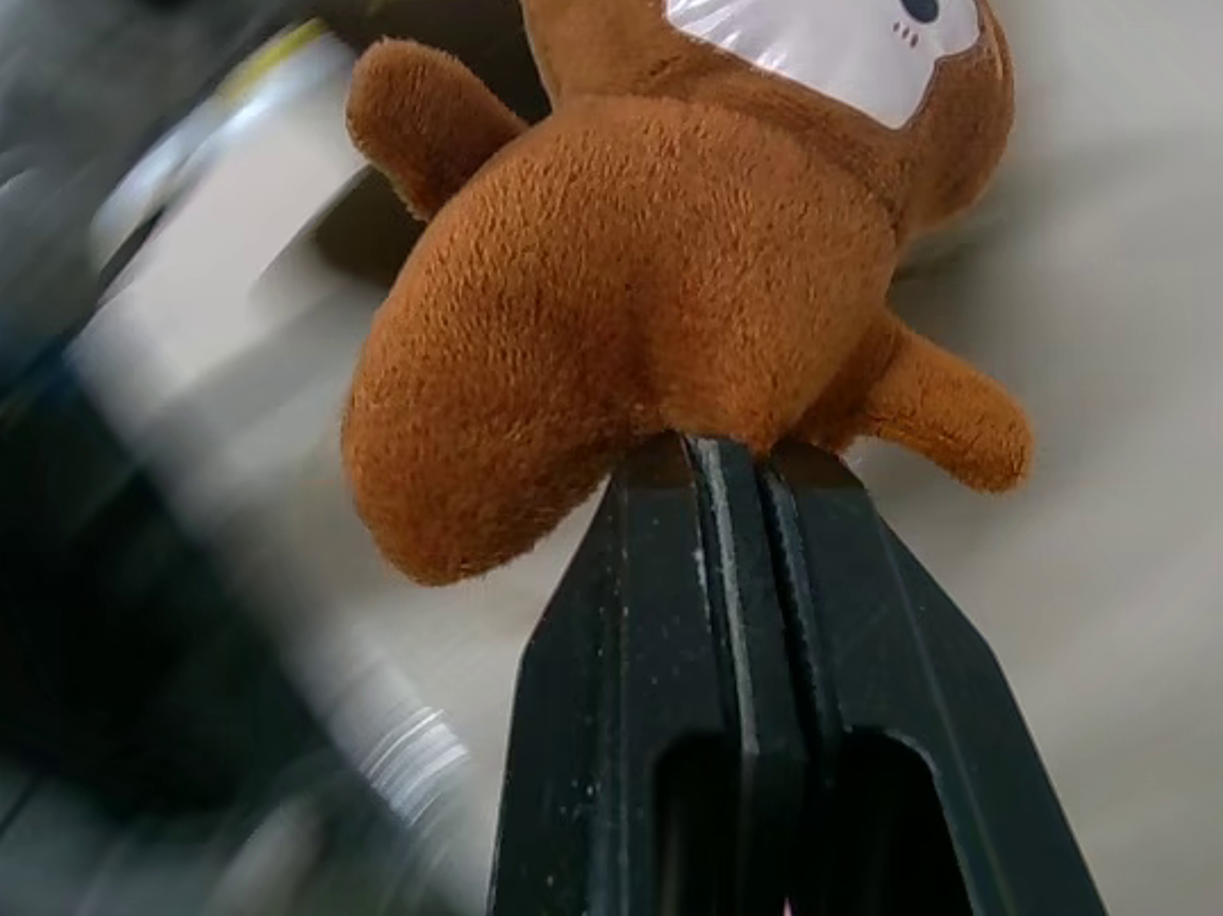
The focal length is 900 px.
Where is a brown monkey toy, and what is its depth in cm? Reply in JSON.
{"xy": [771, 53], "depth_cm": 11.8}
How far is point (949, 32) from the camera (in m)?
0.132
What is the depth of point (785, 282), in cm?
9.9
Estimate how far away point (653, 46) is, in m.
0.119
